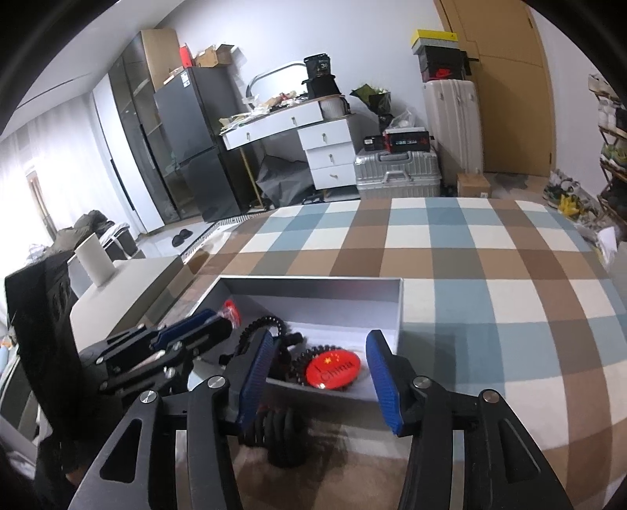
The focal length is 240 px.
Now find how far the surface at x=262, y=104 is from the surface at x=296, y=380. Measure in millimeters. Approximately 1830 millimeters.
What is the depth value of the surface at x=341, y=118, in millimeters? I'd estimate 1288 millimeters.
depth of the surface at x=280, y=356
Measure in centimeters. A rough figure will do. Somewhere near 19 centimeters.
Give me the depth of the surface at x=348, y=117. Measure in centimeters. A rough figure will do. Close to 131 centimeters.
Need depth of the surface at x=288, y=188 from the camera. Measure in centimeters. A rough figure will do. The surface at x=288, y=188 sits about 175 centimeters away.
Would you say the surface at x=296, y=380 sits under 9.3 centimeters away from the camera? No
